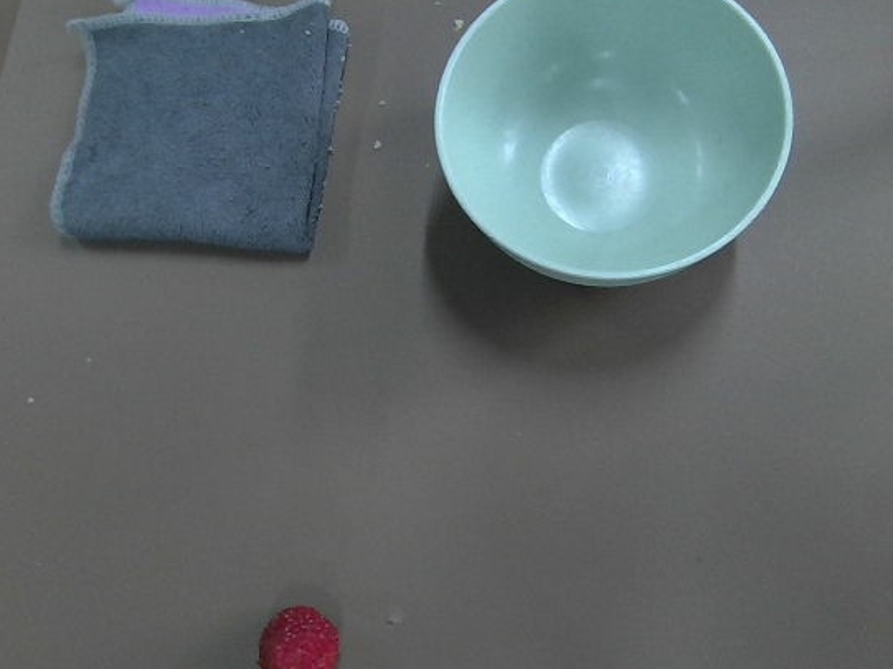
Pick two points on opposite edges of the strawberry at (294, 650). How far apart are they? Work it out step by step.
Real size ≈ 3.0 cm
Edges: (259, 650), (339, 650)
Apparent size = 339 - 259 = 80 px
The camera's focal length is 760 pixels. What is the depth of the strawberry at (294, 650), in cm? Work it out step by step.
Depth = focal length × real size / apparent size = 760 × 3.0 / 80 = 28.5 cm
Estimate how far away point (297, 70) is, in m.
0.357
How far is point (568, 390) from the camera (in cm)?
32.4
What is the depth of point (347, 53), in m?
0.371
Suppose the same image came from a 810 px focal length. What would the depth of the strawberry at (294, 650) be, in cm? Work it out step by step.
Depth = focal length × real size / apparent size = 810 × 3.0 / 80 = 30.4 cm
